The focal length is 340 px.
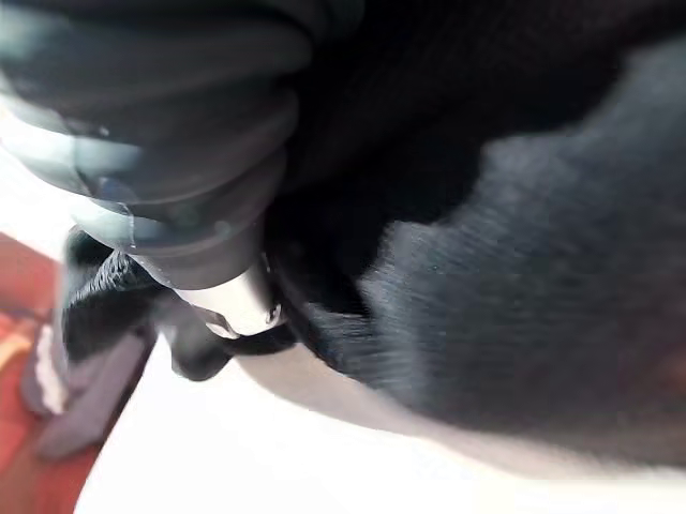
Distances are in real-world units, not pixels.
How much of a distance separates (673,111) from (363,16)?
51 mm

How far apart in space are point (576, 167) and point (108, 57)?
79mm

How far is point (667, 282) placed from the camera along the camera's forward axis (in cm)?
4.5

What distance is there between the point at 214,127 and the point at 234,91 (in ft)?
0.07

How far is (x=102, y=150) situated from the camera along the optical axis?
6.1 centimetres

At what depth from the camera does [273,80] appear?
2.40 inches

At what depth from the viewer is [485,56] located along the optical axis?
2.56 inches

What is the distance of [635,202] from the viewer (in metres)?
0.07

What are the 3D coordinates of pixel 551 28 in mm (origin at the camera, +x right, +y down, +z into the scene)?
(37, -41, 56)

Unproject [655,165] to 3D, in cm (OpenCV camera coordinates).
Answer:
(5.4, -1.8, 5.6)

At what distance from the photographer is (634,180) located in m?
0.06

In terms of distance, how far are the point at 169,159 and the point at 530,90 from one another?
0.08 meters

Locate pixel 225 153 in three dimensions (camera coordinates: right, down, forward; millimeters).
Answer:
(-25, -30, 83)

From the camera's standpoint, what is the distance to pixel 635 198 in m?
0.07

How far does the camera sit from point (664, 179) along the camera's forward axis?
0.06 metres

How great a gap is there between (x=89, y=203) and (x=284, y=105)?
0.04 m

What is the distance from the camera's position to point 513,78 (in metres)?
0.07
